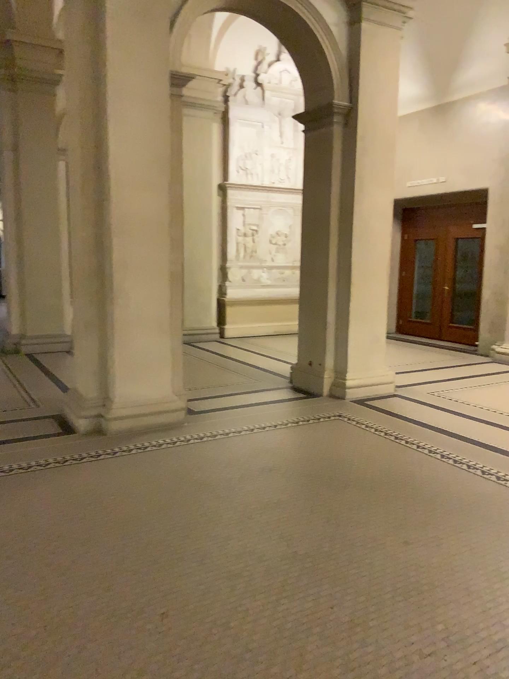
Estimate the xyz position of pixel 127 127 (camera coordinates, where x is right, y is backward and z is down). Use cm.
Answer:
(-106, -472, -171)

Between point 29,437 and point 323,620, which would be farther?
point 29,437

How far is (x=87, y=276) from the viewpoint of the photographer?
16.2 feet

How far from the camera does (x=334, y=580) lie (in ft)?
8.84

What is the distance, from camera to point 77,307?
500 centimetres

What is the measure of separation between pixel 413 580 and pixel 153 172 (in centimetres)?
370

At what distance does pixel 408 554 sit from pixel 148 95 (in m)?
4.02

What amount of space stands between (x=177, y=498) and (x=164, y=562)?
76 cm

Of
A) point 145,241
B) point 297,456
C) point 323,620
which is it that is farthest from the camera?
point 145,241

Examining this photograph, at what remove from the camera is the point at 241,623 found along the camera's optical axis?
7.77 ft

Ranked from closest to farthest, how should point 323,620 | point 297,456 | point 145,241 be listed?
1. point 323,620
2. point 297,456
3. point 145,241

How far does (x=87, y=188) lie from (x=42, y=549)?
305cm

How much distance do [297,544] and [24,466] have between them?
2.18 metres

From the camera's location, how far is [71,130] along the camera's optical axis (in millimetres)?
4762

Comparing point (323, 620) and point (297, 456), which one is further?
point (297, 456)

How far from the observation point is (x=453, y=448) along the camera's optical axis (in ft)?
14.9

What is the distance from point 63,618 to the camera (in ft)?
7.82

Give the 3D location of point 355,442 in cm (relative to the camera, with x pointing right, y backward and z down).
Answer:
(85, -472, 93)

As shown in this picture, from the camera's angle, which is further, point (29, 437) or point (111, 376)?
point (111, 376)

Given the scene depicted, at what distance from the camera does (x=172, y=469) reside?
408 cm

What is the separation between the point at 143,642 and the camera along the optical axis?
2.23m

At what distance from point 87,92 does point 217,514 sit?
11.7 feet

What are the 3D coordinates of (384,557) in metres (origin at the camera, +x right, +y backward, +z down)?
(0.68, -2.92, 1.16)
